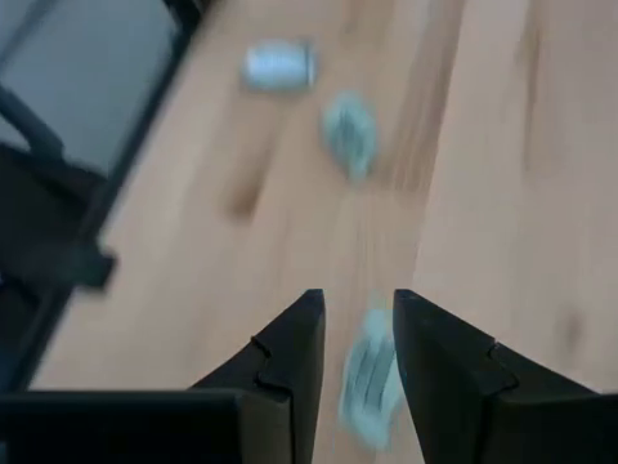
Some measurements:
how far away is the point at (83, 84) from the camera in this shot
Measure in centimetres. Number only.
160.4
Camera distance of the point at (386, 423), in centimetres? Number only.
18.4
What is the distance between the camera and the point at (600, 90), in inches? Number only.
8.8
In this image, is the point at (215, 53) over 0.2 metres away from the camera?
yes
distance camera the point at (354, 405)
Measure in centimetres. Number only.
19.0
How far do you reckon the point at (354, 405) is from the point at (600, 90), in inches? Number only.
8.3
